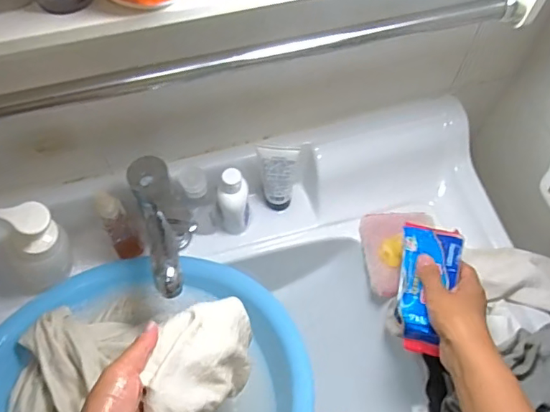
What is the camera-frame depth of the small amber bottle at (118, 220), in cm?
60.2
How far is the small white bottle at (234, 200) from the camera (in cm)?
63.5
